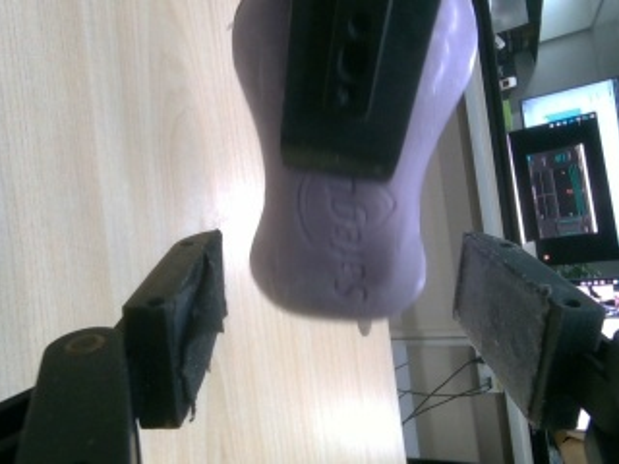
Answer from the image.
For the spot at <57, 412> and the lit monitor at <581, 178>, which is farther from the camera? lit monitor at <581, 178>
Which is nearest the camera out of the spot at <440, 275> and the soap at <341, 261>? soap at <341, 261>
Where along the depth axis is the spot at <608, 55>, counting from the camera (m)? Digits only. 3.61
